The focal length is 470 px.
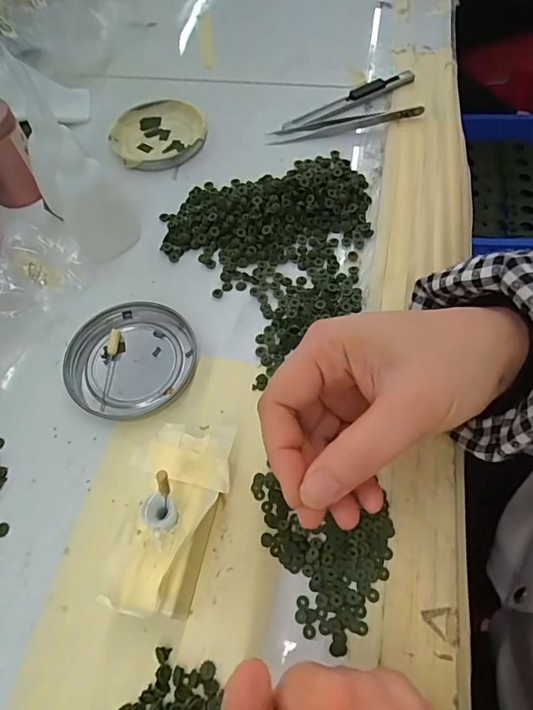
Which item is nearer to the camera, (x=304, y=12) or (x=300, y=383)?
(x=300, y=383)

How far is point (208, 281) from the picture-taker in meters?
0.320

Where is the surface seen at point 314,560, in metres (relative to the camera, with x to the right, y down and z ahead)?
(0.024, 0.101, 0.229)

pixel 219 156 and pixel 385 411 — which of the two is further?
pixel 219 156

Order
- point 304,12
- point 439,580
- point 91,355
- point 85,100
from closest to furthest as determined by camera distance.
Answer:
point 439,580
point 91,355
point 85,100
point 304,12

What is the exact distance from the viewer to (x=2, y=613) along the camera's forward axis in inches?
9.00

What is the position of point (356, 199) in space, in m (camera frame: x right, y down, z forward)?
(0.065, -0.113, 0.339)

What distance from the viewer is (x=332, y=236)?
1.087 feet

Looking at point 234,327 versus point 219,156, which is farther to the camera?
point 219,156

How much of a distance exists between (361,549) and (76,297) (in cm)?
24.1

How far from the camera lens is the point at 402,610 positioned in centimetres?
21.8

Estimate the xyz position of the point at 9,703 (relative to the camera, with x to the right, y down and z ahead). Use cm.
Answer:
(-11.6, 15.8, 21.1)

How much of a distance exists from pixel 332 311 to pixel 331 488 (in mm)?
141

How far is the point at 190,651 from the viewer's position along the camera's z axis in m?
0.215

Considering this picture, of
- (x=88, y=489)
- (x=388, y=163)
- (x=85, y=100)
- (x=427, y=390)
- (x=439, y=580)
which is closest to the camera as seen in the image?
(x=427, y=390)

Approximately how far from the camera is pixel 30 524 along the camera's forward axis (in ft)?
0.816

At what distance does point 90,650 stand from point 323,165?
347 mm

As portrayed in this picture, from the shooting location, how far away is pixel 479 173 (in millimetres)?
999

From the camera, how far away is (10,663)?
219 mm

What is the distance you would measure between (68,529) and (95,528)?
0.014m

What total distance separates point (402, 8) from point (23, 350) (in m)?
0.501

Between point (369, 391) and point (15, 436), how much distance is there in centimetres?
20.7

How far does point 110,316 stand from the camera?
1.002ft
